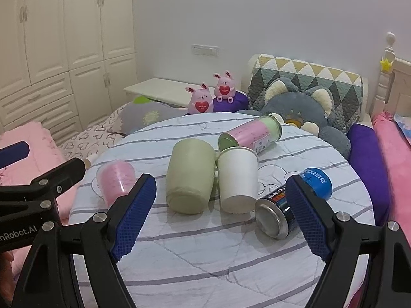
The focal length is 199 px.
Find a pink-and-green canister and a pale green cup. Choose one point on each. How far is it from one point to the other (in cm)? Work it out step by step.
Pink-and-green canister: pixel (251, 137), depth ≈ 36.3 cm
Pale green cup: pixel (190, 177), depth ≈ 26.1 cm
Gap across the image ≈ 10.9 cm
Depth gap = 36.3 - 26.1 = 10.2 cm
Distance = √(gap across the image² + depth gap²) = √(10.9² + 10.2²) = 14.9 cm
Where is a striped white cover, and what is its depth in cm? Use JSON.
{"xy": [223, 252], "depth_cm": 21.3}
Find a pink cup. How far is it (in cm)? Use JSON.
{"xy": [115, 183], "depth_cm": 24.5}
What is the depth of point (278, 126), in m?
0.41
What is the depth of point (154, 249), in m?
0.21
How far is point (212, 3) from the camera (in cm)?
122.9
